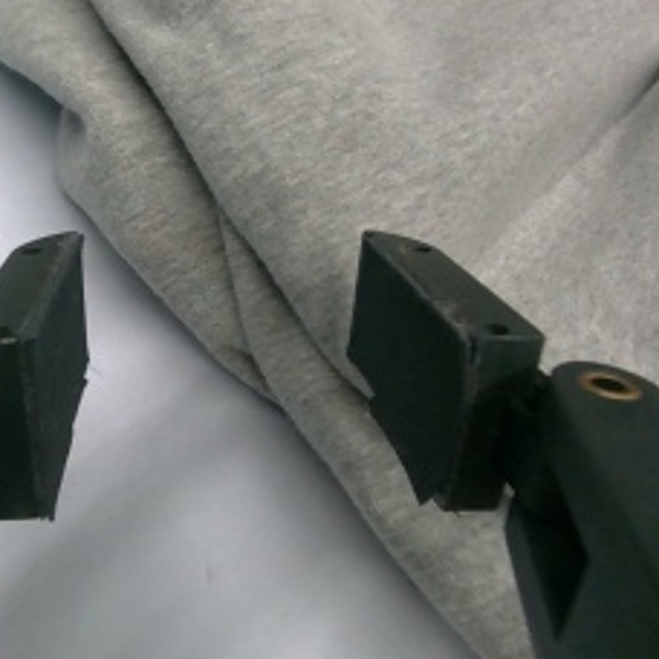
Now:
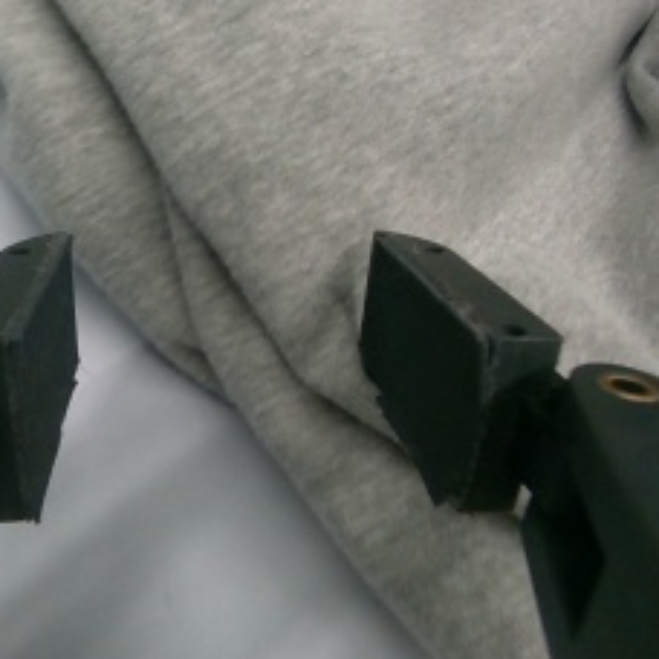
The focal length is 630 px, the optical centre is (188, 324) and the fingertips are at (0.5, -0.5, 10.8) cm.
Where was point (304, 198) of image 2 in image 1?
[335, 213]
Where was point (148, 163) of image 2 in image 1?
[204, 187]
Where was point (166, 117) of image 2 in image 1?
[217, 148]
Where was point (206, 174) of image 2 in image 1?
[251, 196]
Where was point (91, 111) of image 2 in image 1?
[155, 143]
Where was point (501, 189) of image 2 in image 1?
[508, 217]
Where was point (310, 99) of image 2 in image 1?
[341, 133]
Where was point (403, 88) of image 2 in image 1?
[421, 126]
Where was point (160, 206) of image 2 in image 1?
[215, 224]
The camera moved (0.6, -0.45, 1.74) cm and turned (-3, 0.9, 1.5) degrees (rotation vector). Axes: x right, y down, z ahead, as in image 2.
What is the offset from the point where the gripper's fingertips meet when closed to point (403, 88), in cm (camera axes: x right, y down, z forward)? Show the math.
Same point in image 1: (421, 126)
Lens distortion: small
Without the rotation = (421, 126) rotated by (3, -0.9, -1.5) degrees = (408, 84)
Parallax in x = 408 - 403 = 5 px, too small to triangulate
Depth by eye ≈ 12.7 cm
Right of the camera = (x - centre x) × depth / focal length = (403 - 188) × 12.7 / 630 = 4.3 cm
Down from the camera = (y - centre y) × depth / focal length = (88 - 324) × 12.7 / 630 = -4.8 cm
From the fingertips = (right, down, depth) - fingertips = (4.3, -4.8, 12.7) - (0.5, -0.5, 10.8) = (3.8, -4.3, 1.9) cm
Between the fingers? no
